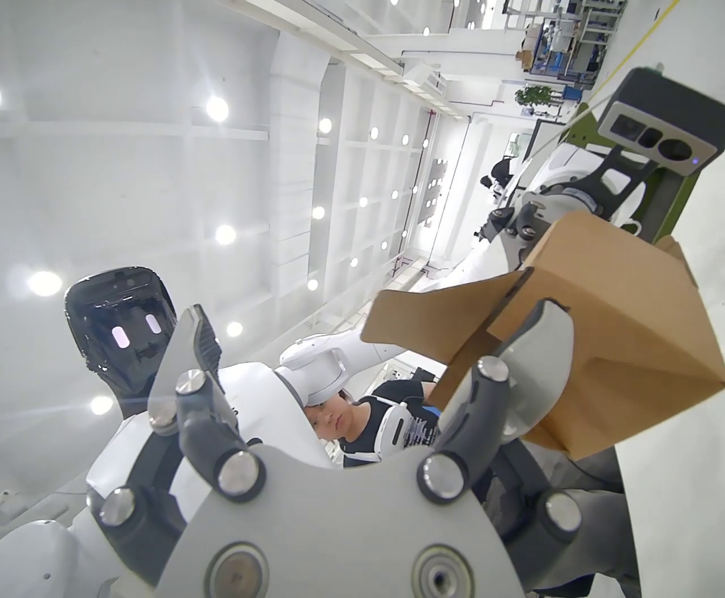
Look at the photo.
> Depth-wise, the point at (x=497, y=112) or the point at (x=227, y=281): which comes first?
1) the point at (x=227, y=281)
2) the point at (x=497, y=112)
1
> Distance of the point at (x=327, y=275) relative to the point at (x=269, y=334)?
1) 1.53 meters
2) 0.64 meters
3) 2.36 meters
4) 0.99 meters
1
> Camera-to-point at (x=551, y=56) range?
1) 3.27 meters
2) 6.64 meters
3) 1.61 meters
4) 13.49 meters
1
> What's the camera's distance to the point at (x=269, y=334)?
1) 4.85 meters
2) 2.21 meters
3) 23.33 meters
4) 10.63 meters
1
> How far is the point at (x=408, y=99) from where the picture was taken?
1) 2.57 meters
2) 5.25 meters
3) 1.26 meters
2
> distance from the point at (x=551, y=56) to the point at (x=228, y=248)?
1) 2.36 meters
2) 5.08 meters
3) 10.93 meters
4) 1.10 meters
2
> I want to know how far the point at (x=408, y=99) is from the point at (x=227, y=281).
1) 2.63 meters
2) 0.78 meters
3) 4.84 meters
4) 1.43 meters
3
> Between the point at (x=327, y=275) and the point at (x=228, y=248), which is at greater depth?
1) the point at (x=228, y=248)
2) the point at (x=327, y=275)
2
